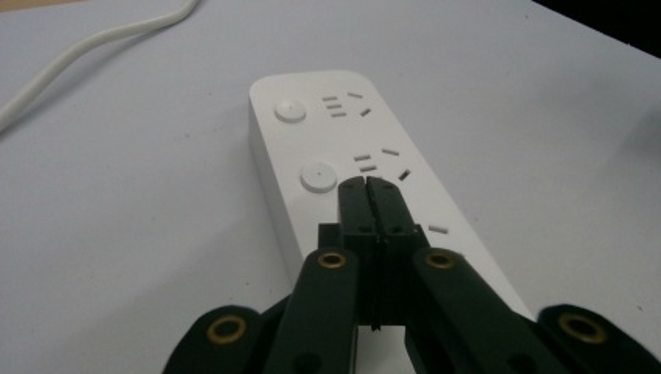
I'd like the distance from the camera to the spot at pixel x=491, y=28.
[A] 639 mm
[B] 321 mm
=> [B]
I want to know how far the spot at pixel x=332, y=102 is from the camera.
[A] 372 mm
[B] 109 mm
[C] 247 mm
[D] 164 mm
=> [D]
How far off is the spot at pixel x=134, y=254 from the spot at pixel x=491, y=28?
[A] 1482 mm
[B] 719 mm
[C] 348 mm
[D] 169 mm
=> [C]
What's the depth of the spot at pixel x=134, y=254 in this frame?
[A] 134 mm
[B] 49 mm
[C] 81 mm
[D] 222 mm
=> [A]
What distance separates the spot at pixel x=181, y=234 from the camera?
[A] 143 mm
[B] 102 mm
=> [A]
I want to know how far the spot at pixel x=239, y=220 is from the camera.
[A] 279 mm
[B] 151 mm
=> [B]
